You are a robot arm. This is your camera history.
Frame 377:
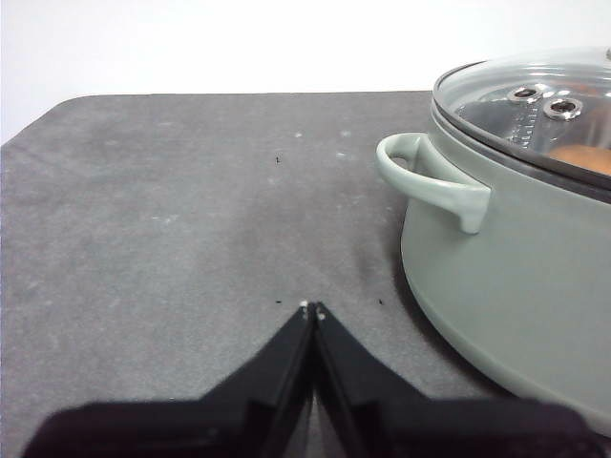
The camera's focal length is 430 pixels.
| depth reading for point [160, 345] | 28.0 centimetres |
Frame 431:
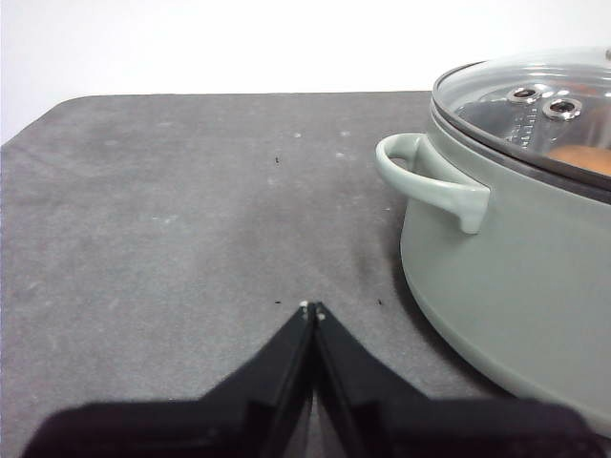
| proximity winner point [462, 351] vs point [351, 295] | point [462, 351] |
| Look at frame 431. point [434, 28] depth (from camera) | 71.1 centimetres |
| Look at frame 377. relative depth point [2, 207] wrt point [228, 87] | -31.7 centimetres |
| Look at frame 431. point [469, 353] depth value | 23.6 centimetres |
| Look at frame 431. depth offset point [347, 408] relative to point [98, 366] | -19.0 centimetres |
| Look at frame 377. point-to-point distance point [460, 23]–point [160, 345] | 68.5 centimetres |
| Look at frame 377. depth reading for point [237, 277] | 33.7 centimetres |
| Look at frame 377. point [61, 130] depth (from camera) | 59.7 centimetres |
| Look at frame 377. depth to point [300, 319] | 11.7 centimetres |
